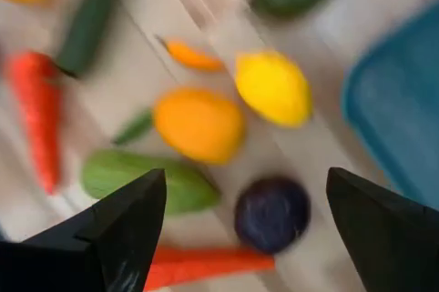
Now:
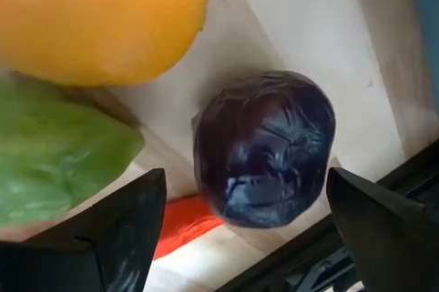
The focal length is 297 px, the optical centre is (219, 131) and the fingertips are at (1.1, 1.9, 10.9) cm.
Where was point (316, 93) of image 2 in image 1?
[296, 188]
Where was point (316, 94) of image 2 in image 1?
[295, 188]
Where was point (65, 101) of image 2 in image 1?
[191, 171]
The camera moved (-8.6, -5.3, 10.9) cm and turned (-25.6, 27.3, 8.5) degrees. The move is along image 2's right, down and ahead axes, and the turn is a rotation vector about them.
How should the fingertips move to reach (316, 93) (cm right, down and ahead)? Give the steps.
In image 1: (296, 188)
Lens distortion: small
With the camera's turn undone = (296, 188) rotated by (25.6, -27.3, -8.5) degrees = (147, 49)
Parallax in x = 147 − 316 = -169 px
Pixels from centre = 147 − 219 = -72 px
Depth = (focal length × move right − pixels from centre × move ahead) ÷ parallax = (297 × (-8.6) − (-72) × 10.9) ÷ (-169) = (-2554.2 − (-784.8)) ÷ (-169) = -1769.4 ÷ (-169) = 10.5 cm
Right of the camera = (x − centre x) × depth ÷ focal length = (316 − 219) × 10.5 ÷ 297 = 3.4 cm
Down from the camera = (y − centre y) × depth ÷ focal length = (93 − 131) × 10.5 ÷ 297 = -1.3 cm
Offset = (right, down, depth) − fingertips = (3.4, -1.3, 10.5) − (1.1, 1.9, 10.9) = (2.3, -3.2, -0.4) cm
Would the fingertips close on that exact spot? no
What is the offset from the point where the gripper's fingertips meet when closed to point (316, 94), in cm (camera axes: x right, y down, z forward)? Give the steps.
In image 1: (295, 188)
Lens distortion: small
With the camera's turn undone = (295, 188) rotated by (25.6, -27.3, -8.5) degrees = (146, 50)
Parallax in x = 146 − 316 = -170 px
Pixels from centre = 146 − 219 = -73 px
Depth = (focal length × move right − pixels from centre × move ahead) ÷ parallax = (297 × (-8.6) − (-73) × 10.9) ÷ (-170) = (-2554.2 − (-795.7)) ÷ (-170) = -1758.5 ÷ (-170) = 10.3 cm
Right of the camera = (x − centre x) × depth ÷ focal length = (316 − 219) × 10.3 ÷ 297 = 3.4 cm
Down from the camera = (y − centre y) × depth ÷ focal length = (94 − 131) × 10.3 ÷ 297 = -1.3 cm
Offset = (right, down, depth) − fingertips = (3.4, -1.3, 10.3) − (1.1, 1.9, 10.9) = (2.3, -3.2, -0.6) cm
Would the fingertips close on that exact spot? no
